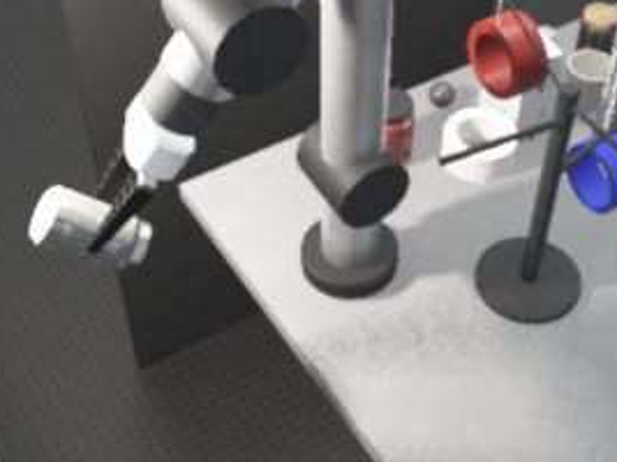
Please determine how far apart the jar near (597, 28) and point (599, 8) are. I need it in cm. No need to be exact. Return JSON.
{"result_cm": 4}
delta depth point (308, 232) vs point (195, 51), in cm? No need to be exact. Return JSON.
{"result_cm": 45}
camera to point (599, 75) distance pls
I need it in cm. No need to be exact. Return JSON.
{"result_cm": 166}
